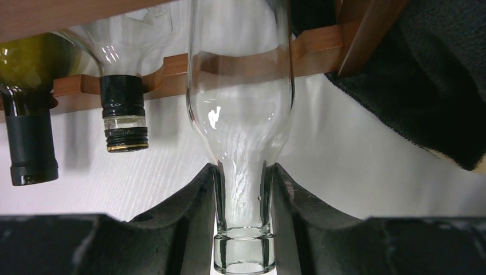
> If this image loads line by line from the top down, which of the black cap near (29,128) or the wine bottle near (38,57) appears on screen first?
The wine bottle
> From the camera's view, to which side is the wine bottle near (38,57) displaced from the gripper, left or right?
Left
